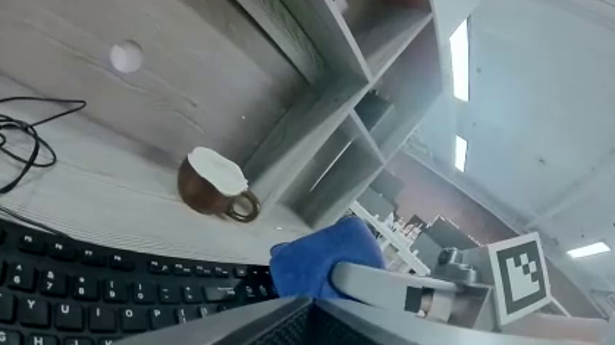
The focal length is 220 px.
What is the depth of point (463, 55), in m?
1.608
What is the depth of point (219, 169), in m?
0.312
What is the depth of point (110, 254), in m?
0.119
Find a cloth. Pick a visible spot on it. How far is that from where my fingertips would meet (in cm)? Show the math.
Where the fingertips would meet: pixel (328, 292), depth ≈ 11.0 cm
Cloth: pixel (303, 264), depth ≈ 19.5 cm
Ahead = object depth - fingertip depth = 19.5 - 11.0 = 8.5 cm
Right of the fingertips ≈ -1.7 cm
Down from the fingertips ≈ 1.4 cm
Straight-line distance = sqrt(ahead^2 + right^2 + down^2) = sqrt(8.5^2 + (-1.7)^2 + 1.4^2) = 8.8 cm
